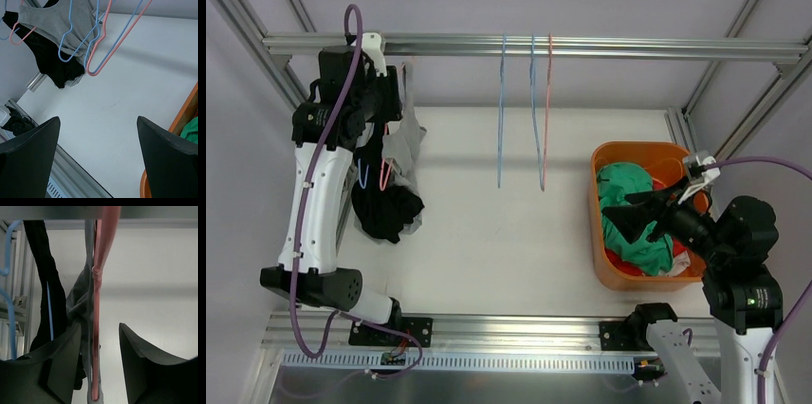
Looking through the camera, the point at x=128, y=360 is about 3.9 inches away.
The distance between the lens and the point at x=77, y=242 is 22.3 inches.
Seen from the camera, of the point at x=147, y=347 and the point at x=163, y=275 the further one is the point at x=163, y=275.
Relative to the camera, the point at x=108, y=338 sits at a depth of 20.1 inches.
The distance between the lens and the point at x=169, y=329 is 20.3 inches.
